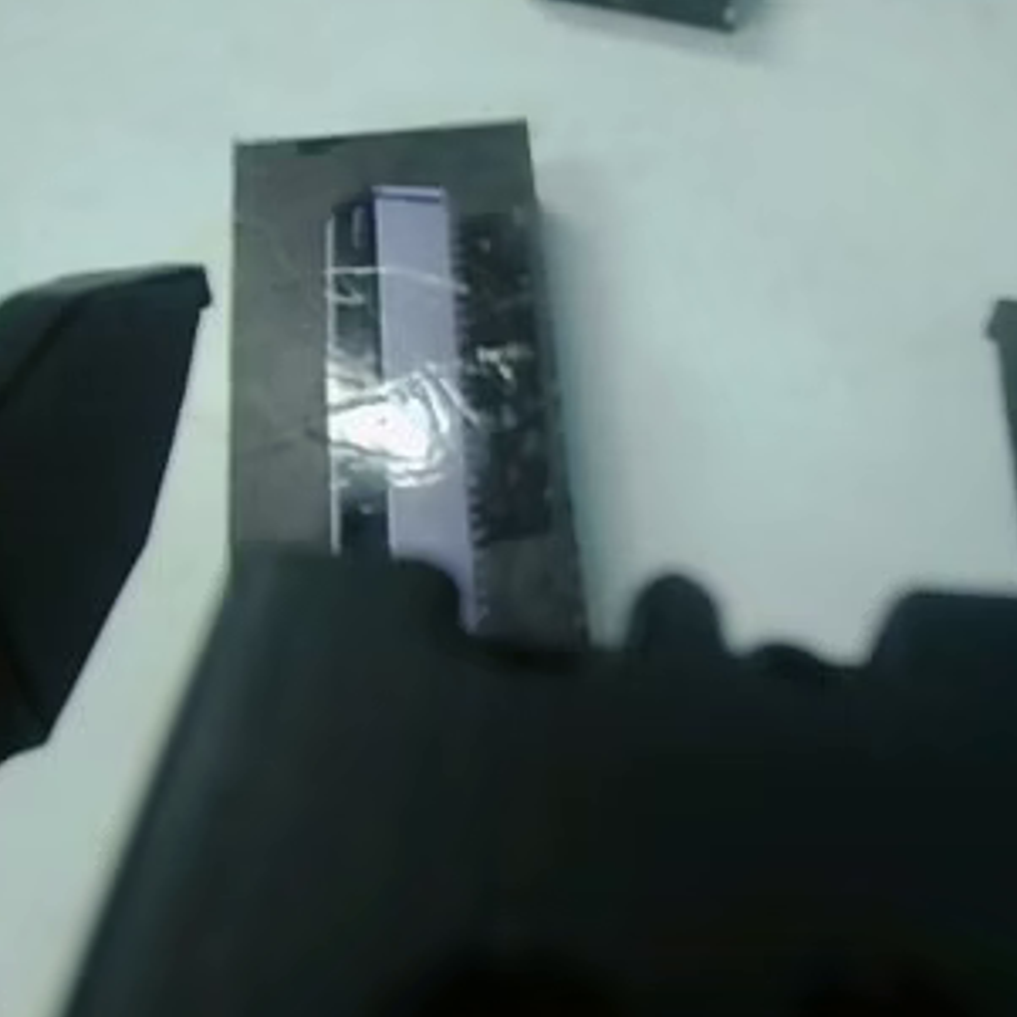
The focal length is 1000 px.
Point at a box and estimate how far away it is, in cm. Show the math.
Position in the image: (390, 366)
Edge pixels: (234, 408), (554, 382)
Apparent size = sqrt((554 - 234)^2 + (408 - 382)^2) = 321 px
True size ≈ 5.3 cm
Depth = focal length * true size / apparent size = 1000 * 5.3 / 321 = 16.5 cm
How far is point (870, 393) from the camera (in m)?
0.20
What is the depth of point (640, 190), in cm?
21.2
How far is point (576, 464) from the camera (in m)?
0.19
